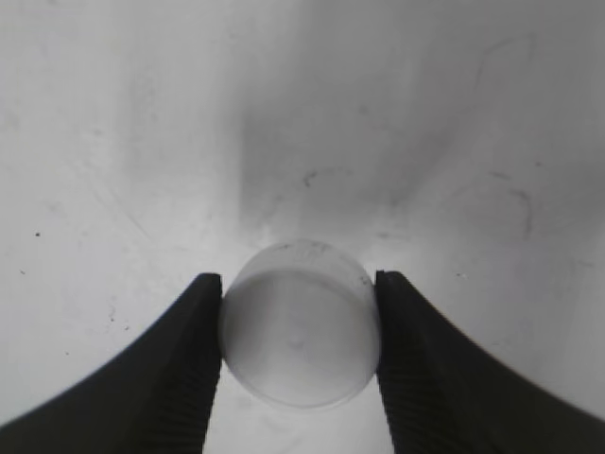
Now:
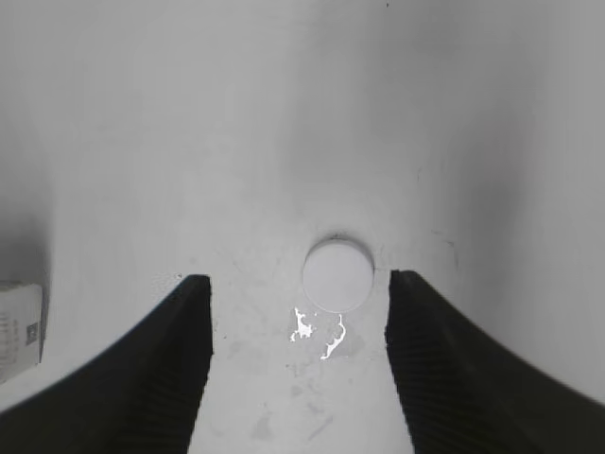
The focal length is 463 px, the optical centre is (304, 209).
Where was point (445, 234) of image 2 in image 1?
[518, 180]
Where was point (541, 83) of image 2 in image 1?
out of view
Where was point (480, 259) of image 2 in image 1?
[574, 227]
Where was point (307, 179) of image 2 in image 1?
[258, 64]
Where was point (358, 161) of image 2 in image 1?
[363, 28]
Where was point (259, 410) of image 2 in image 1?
hidden
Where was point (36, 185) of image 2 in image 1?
out of view
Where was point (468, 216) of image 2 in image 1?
[569, 148]
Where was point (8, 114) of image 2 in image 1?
out of view
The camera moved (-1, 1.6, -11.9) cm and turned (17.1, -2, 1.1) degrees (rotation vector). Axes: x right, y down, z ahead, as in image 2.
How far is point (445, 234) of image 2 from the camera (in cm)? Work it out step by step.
Same point in image 1: (518, 180)
Lens distortion: small
With the camera's turn undone = (518, 180) rotated by (-17.1, 2, -1.1) degrees = (545, 316)
Disparity in x = 545 - 445 = 100 px
Pixels from centre = 545 - 304 = 241 px
Depth = (focal length * move right - pixels from centre * move ahead) / disparity = (463 * (-1) - 241 * (-11.9)) / 100 = (-463 - (-2867.9)) / 100 = 2404.9 / 100 = 24.0 cm
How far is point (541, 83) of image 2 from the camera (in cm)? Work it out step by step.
Same point in image 1: out of view, so can't triangulate
Estimated depth ≈ 22.9 cm
